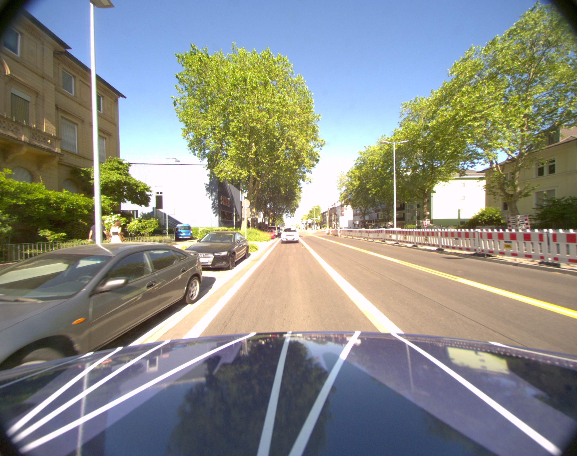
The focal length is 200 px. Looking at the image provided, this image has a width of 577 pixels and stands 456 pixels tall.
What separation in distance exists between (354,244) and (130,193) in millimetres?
17382

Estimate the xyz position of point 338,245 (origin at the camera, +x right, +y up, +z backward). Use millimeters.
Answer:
(4289, -1298, -17664)

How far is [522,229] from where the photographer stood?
18672 mm

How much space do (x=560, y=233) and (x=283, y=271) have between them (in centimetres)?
2495

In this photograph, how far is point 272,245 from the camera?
63.7 feet

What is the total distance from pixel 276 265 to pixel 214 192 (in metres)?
29.3

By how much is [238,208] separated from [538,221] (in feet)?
157

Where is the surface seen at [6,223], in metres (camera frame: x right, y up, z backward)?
(-9.34, 0.23, -6.68)

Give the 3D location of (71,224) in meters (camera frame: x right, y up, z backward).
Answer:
(-10.74, 0.30, -9.98)

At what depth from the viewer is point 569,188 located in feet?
69.3

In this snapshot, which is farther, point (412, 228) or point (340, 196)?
point (340, 196)

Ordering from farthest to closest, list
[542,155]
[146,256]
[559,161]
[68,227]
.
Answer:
[542,155] → [559,161] → [68,227] → [146,256]

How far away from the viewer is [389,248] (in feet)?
47.1

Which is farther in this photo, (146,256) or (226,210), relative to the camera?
(226,210)

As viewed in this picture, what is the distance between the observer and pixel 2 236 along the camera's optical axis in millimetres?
6481

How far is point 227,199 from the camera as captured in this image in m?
38.9

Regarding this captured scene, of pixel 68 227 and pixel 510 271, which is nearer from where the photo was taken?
pixel 510 271

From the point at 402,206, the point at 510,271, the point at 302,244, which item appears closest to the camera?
the point at 510,271

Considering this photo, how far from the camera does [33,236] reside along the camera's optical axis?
9.16 m

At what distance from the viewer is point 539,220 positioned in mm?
20823

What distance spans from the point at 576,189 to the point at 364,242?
897 inches

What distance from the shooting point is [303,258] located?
10959mm

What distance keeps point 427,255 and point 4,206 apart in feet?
59.8
